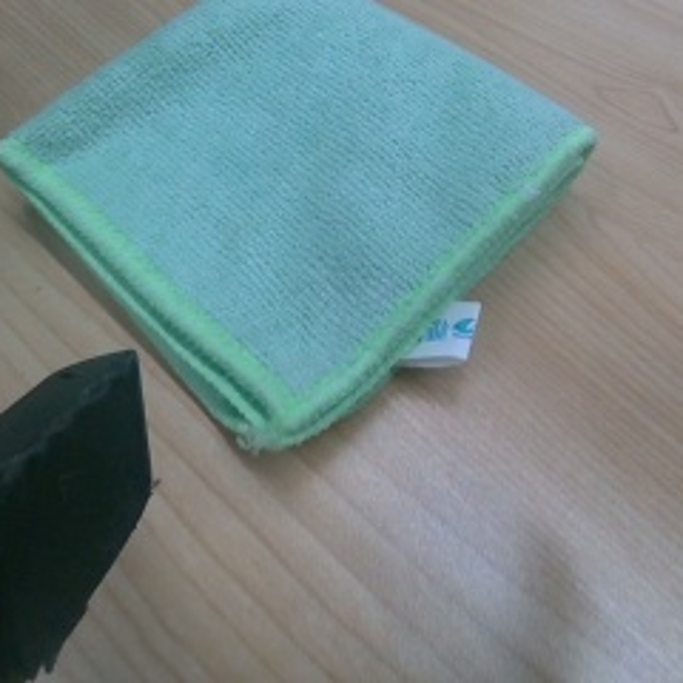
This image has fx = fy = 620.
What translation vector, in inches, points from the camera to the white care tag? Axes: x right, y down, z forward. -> [0.8, 0.0, 5.9]
